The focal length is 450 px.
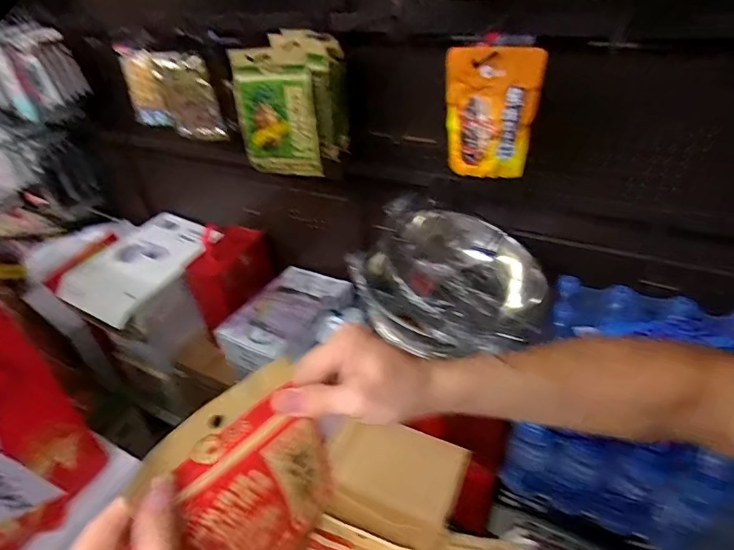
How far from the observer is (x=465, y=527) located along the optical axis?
1.38 metres

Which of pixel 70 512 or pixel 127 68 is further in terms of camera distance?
pixel 127 68

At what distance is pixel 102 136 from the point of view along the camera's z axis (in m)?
1.48

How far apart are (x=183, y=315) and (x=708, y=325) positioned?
135.8cm

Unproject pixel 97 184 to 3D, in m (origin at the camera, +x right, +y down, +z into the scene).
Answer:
(-0.988, -0.333, 1.663)

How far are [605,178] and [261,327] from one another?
0.93m

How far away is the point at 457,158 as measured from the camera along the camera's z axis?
0.81 m

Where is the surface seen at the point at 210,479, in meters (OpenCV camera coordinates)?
(-0.102, 0.133, 0.295)

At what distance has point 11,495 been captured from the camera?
2.307 feet

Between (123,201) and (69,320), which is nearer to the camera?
(69,320)

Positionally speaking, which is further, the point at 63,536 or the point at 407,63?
the point at 407,63

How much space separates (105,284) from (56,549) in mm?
817

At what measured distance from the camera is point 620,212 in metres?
0.93

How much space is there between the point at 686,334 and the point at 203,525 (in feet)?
2.98

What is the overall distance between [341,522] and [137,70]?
44.12 inches

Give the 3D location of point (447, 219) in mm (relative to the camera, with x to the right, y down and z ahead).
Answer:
(196, -136, 1108)

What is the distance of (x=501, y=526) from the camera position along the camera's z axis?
4.200ft

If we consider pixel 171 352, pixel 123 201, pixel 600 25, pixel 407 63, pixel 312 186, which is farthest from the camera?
pixel 123 201

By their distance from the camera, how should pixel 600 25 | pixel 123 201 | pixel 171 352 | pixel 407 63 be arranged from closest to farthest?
1. pixel 600 25
2. pixel 407 63
3. pixel 171 352
4. pixel 123 201

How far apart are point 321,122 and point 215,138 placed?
1.197 ft

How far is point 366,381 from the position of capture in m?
0.32

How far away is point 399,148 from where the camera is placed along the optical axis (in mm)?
1119

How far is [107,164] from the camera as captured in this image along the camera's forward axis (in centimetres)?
159.9
